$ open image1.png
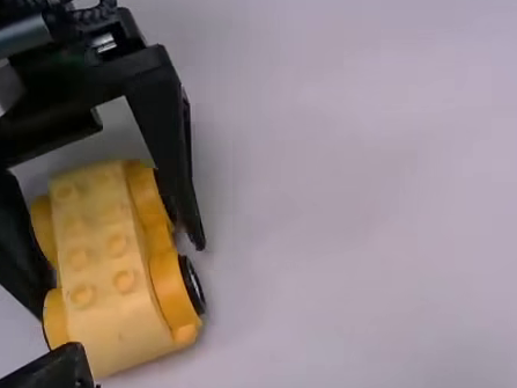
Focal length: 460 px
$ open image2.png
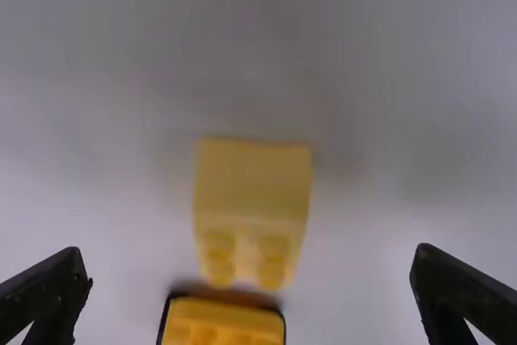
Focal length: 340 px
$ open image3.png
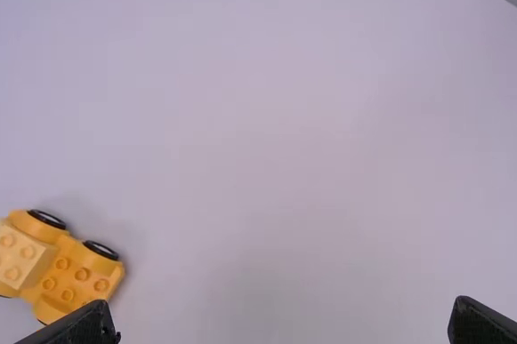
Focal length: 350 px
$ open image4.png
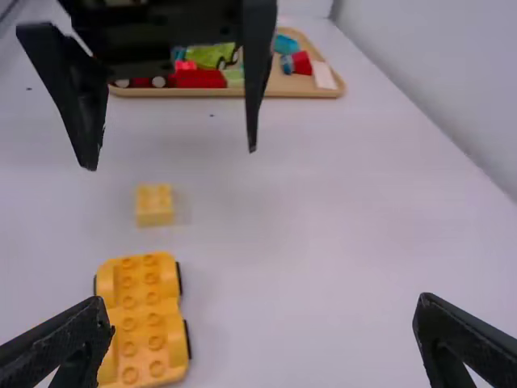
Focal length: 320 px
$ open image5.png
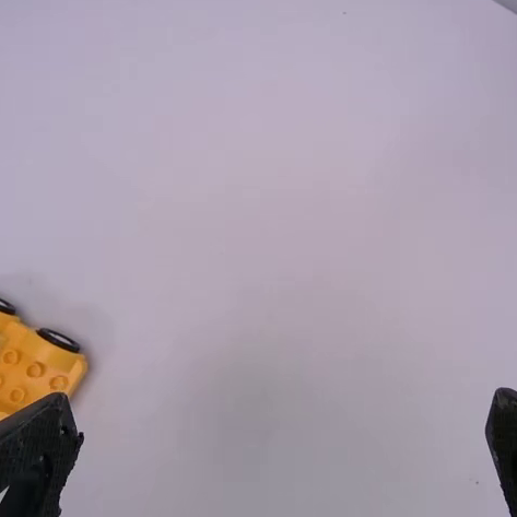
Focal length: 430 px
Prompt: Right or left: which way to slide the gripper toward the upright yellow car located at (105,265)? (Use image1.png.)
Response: Left, no doubt.

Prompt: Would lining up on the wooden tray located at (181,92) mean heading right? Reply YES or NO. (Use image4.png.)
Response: NO

